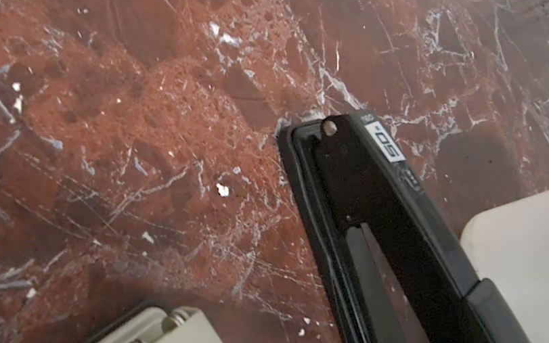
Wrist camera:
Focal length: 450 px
**Question:** Quick one: depth of the point at (433, 36) in cm? A rough figure will do.
**Answer:** I'd estimate 39 cm.

**Question:** Can you tell how far the point at (326, 70) is from the camera in cm? A rough figure will do.
**Answer:** Close to 27 cm.

**Question:** distance the point at (544, 40) and the point at (186, 185)
(Unit: cm) A rough figure will do.
**Answer:** 59 cm

**Question:** Please verify whether the lens is less than 15 cm from the point at (439, 275). Return a boolean.
**Answer:** false

**Question:** Tell me which of the point at (537, 249) and the point at (186, 185) is more distant from the lens.
**Answer:** The point at (537, 249) is the more distant one.

**Question:** In this picture, how far from the camera is the point at (246, 85) in cm? A rough figure will do.
**Answer:** It's 22 cm away.

**Question:** Give me the depth of the point at (544, 40). (Unit: cm) A rough figure will do.
**Answer:** About 63 cm.

